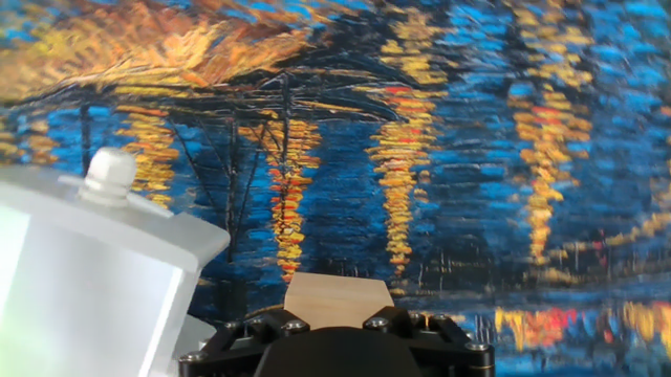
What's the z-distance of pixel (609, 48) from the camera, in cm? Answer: 46.1 cm
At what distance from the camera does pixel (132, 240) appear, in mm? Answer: 296 mm
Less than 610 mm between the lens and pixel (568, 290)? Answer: yes
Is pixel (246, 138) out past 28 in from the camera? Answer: no
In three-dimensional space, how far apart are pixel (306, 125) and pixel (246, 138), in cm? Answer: 6.2 cm
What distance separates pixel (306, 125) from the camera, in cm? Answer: 47.5 cm
